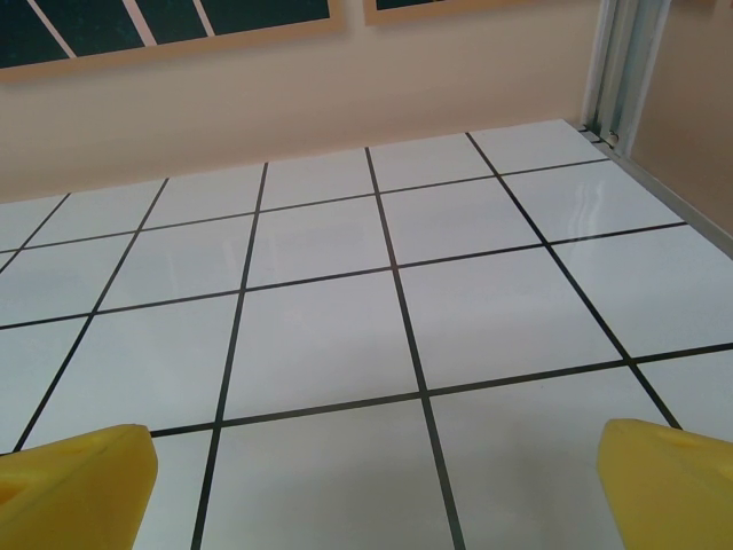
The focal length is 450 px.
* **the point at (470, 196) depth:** 13.8 in
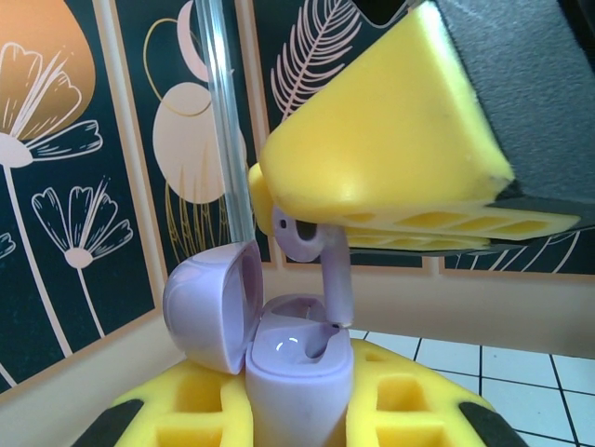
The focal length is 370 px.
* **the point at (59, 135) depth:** 20.6 in
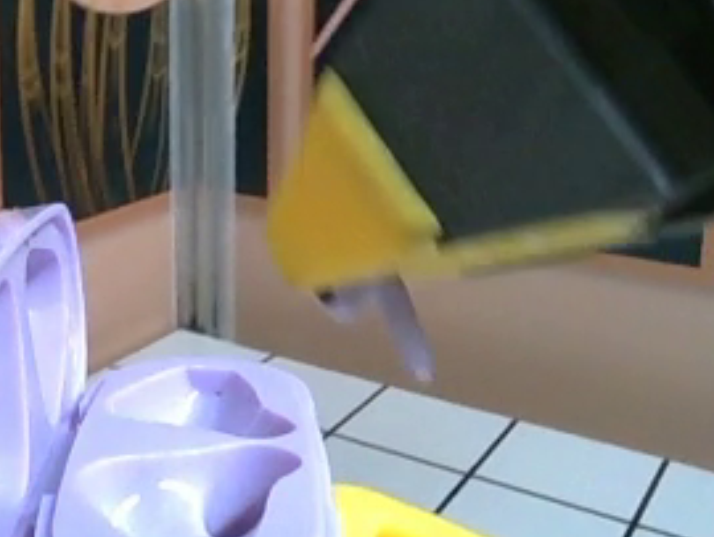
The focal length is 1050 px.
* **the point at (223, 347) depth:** 34.6 in
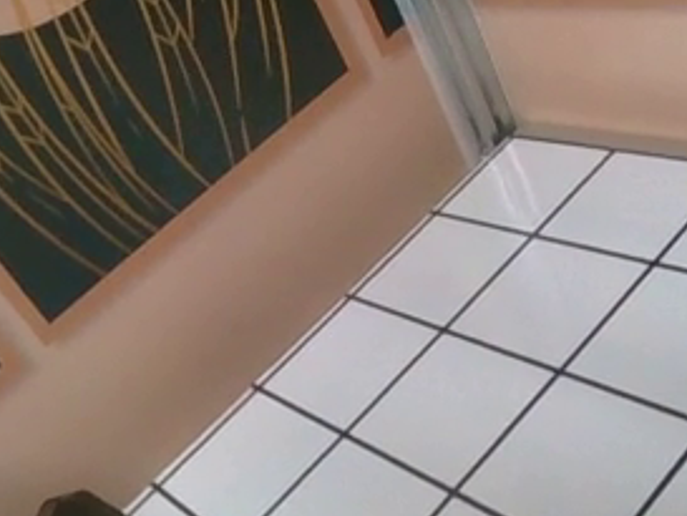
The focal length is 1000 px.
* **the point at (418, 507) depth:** 22.1 in
